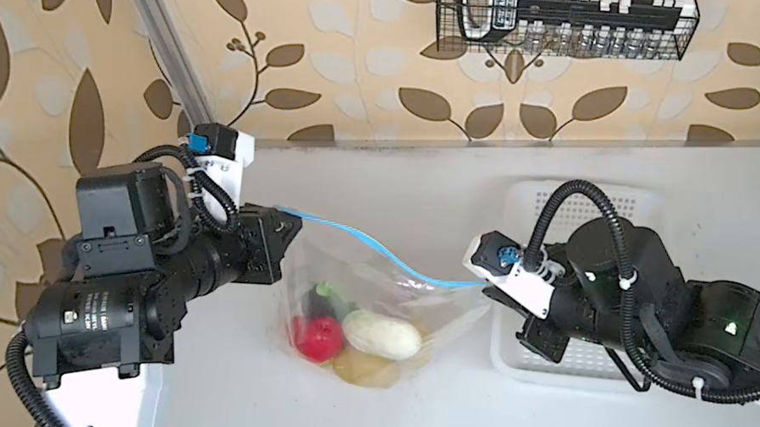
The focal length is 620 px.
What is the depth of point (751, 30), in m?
1.065
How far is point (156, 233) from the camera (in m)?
0.478
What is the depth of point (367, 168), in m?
1.223
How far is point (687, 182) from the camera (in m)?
1.242
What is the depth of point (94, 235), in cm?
44.9
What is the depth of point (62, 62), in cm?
82.4
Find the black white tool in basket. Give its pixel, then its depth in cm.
(492, 8), 85.7 cm
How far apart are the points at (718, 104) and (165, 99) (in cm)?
101.9
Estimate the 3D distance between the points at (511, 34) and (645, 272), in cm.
51.7
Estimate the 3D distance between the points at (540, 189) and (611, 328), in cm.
55.6
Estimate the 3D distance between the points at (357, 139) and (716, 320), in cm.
91.8
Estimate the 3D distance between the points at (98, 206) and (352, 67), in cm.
72.5
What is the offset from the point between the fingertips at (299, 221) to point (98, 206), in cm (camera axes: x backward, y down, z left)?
21.1, -1.6, 8.4
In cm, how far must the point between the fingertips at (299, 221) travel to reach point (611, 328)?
34.6
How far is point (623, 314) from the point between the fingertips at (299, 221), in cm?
35.6
